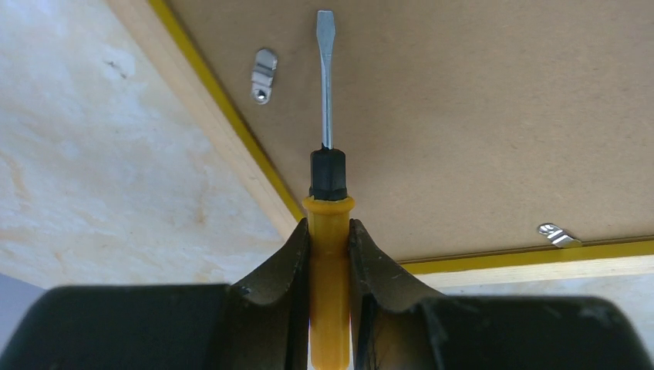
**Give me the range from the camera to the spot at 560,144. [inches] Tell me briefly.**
Roughly 5.0 inches.

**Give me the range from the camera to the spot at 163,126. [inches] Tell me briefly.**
Roughly 6.8 inches.

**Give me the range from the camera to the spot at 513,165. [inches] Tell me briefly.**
Roughly 5.5 inches.

